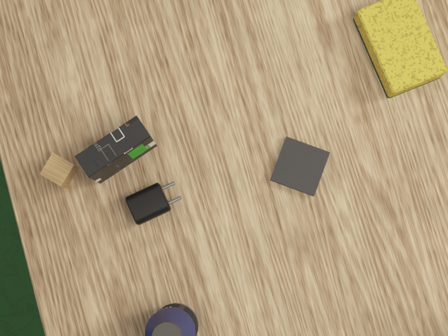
Need depth of the cube located at [59, 171] from the camera. Use metres. roughly 0.875 m
I'm about to grab the cube located at [59, 171]. How wide is it? Use metres. roughly 0.036 m
I need the width of the tile located at [299, 166]. Use metres. roughly 0.055 m
